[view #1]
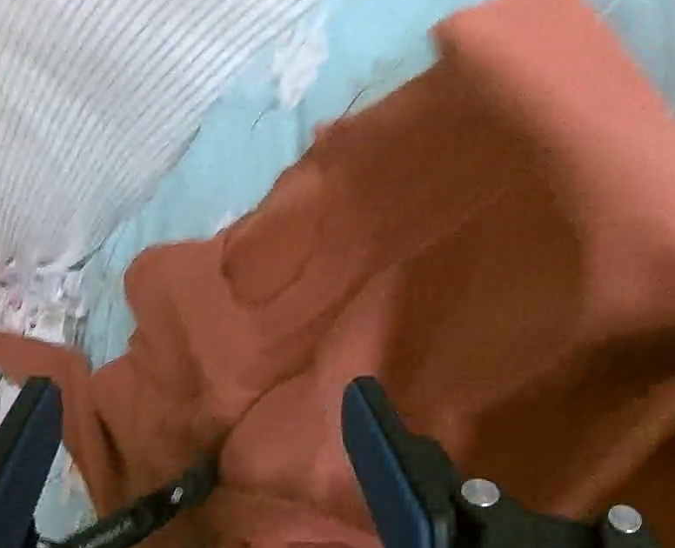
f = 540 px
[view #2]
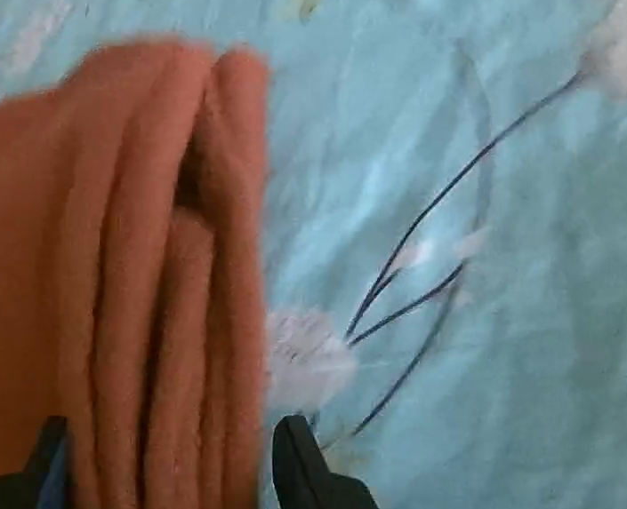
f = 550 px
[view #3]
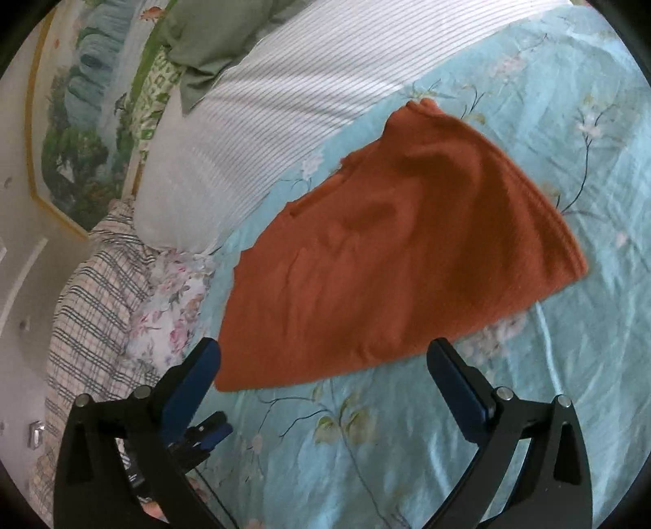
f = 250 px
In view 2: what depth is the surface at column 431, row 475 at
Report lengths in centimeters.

Roughly 12.2 cm.

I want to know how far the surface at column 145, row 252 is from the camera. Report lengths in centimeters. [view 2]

It's about 12.3 cm away.

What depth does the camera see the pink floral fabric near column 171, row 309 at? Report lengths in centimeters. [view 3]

Roughly 65.2 cm from the viewpoint.

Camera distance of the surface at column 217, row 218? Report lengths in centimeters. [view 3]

63.6 cm, roughly.

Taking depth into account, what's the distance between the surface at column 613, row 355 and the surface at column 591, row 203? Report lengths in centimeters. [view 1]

5.5 cm or so.

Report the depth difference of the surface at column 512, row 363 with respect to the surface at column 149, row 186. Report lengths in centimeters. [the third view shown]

Looks like -46.8 cm.

